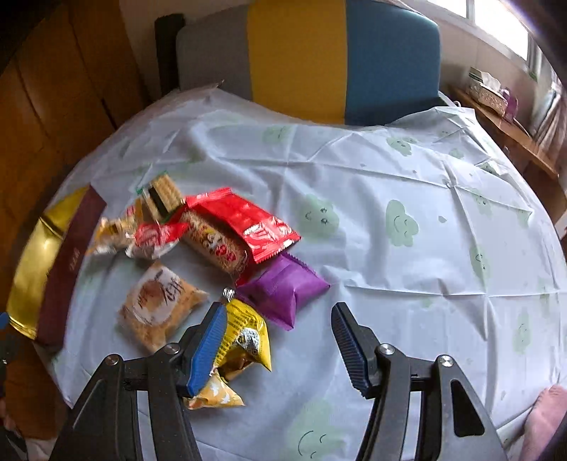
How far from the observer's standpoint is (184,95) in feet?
2.04

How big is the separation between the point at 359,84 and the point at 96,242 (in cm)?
88.4

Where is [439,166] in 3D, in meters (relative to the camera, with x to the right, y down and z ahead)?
(0.262, -0.133, 0.264)

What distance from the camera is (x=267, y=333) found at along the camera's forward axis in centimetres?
15.7

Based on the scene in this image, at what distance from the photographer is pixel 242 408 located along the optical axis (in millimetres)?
139

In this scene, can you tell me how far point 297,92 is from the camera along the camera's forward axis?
2.234ft

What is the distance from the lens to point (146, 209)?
0.24 meters

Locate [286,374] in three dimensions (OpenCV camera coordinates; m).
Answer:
(0.007, 0.101, 0.153)

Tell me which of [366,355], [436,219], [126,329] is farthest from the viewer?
[436,219]

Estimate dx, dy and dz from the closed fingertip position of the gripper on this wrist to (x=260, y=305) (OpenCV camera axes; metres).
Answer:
(-0.015, 0.009, 0.038)

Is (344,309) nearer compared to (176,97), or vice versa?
(344,309)

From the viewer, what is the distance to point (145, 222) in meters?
0.23

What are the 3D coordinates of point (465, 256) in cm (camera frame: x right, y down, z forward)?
(22.0, 1.1, 18.6)

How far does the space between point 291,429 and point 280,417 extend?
14 millimetres

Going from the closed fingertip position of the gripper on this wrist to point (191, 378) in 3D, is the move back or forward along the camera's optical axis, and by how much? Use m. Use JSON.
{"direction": "back", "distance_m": 0.068}

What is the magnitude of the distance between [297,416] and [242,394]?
0.156ft

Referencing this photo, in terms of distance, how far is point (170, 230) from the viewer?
20.9 centimetres

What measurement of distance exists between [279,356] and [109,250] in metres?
0.25

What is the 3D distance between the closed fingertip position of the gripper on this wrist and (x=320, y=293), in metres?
0.07

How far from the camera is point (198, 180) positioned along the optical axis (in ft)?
0.91

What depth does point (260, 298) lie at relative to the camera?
0.548 feet

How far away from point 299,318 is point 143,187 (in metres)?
0.28

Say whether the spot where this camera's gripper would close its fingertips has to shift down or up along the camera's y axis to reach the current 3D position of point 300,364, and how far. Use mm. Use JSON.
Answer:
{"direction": "down", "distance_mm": 57}

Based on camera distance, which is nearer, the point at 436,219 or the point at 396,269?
the point at 396,269

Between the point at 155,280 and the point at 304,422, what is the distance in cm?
18.0

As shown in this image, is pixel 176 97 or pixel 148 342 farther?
pixel 176 97

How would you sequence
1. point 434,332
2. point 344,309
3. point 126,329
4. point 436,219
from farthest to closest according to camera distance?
point 436,219 → point 126,329 → point 434,332 → point 344,309
